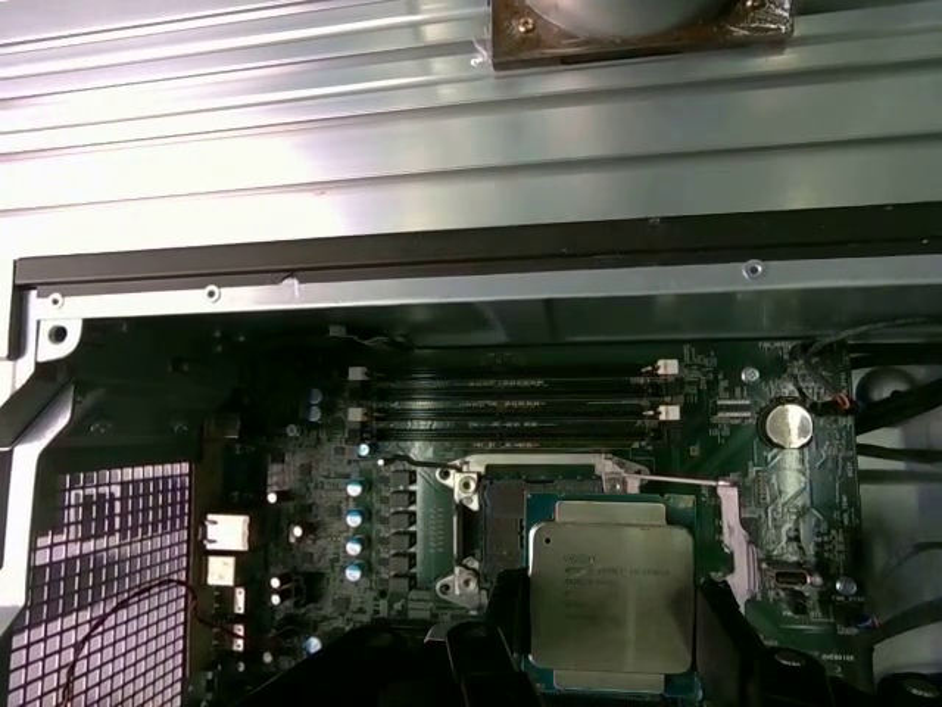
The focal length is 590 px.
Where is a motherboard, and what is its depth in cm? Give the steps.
Location: (423, 472)
Opposite edges: (212, 528), (859, 519)
Apparent size = √((859 − 212)² + (528 − 519)²) = 647 px
True size ≈ 29.7 cm
Depth = focal length × true size / apparent size = 590 × 29.7 / 647 = 27.1 cm
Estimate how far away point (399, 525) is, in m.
0.285
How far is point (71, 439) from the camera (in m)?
0.190
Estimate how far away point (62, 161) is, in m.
0.378
